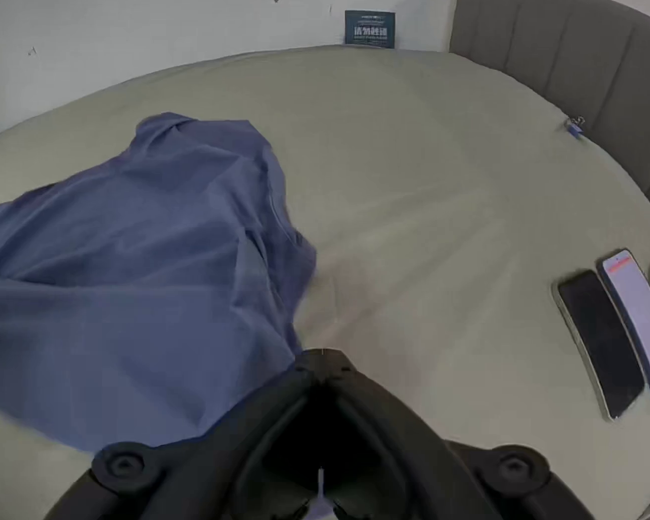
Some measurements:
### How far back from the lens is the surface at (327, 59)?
59.5 centimeters

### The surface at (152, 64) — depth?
68.1 centimeters

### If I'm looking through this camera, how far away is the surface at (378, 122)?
35.7 centimeters

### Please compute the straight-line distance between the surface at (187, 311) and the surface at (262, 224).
8.5 centimeters

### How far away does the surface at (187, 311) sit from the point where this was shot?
18.3 centimeters

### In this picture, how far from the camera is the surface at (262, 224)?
21.1 centimeters

